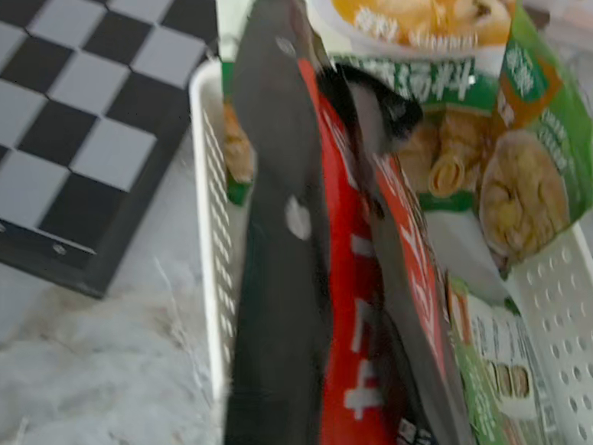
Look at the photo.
Depth of the point at column 529, row 251 from the viewer? (Unit: mm) No need to be exact. Spell it out. three hundred six millimetres
Depth check: which is nearer the camera, the point at column 405, row 50 or the point at column 409, row 372? the point at column 409, row 372
The point at column 418, row 311 and the point at column 521, row 242: which of them is farther from the lens? the point at column 521, row 242
How far off is the point at column 257, row 336 from the point at column 529, row 251? (Unit: mm) No need to be exact. Spell it out. two hundred forty-eight millimetres
How far is the point at column 405, row 50 from the point at column 409, row 372? (Unit: mm) No need to be exact. Spell it out. two hundred eighteen millimetres
What's the distance from my viewpoint to the point at column 257, row 336? (Unit: mm) No need to be exact. Spell it out. one hundred ten millimetres
Tell me the distance from the camera to the point at column 434, row 416. (Unit: mm) No need to be exact. Spell it out. one hundred twenty-seven millimetres
